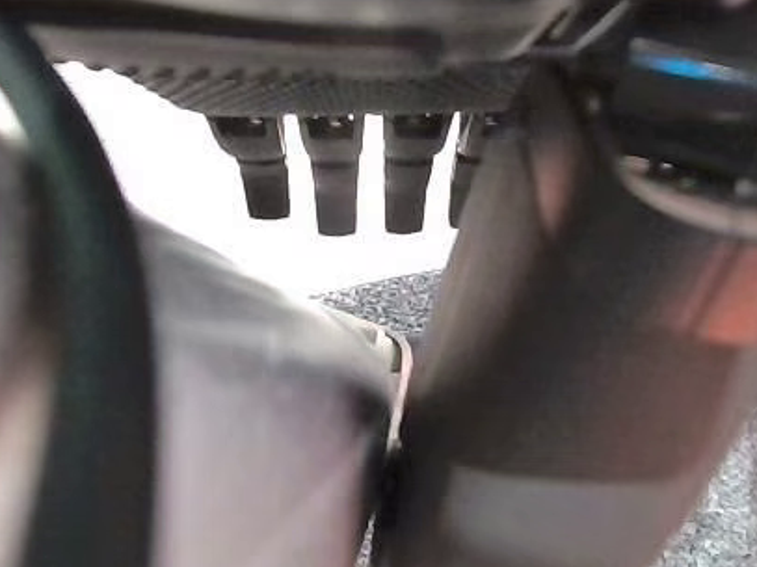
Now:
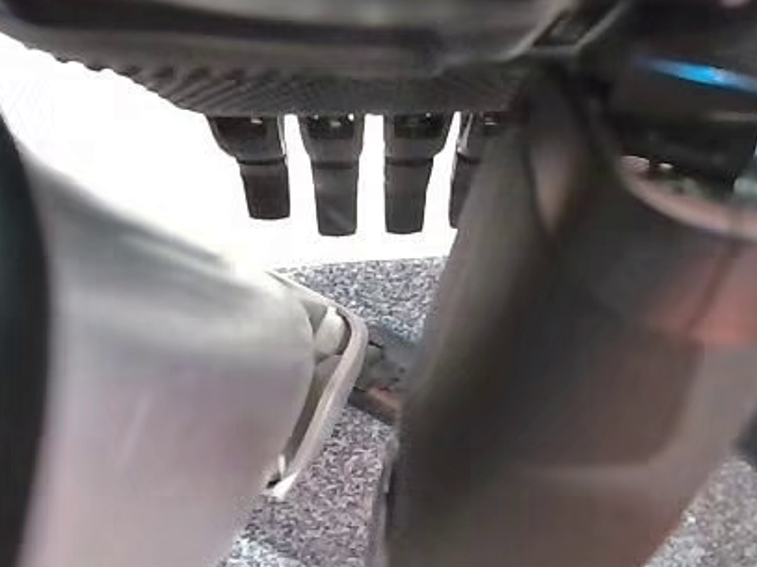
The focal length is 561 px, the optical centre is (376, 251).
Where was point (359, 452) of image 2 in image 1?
hidden
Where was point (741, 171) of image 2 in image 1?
on the gripper
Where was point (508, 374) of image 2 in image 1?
on the gripper
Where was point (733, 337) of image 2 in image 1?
on the gripper
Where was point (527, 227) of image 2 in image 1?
on the gripper
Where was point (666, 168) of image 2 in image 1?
on the gripper
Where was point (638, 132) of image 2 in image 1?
on the gripper
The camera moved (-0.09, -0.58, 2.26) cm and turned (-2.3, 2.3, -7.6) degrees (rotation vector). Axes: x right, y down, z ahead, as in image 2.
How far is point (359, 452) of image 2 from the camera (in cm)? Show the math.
Same point in image 1: hidden, so can't triangulate
Estimated depth: about 50.4 cm
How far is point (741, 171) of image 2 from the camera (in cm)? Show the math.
Same point in image 1: it moves with the camera, so can't triangulate
Estimated depth: about 6.3 cm
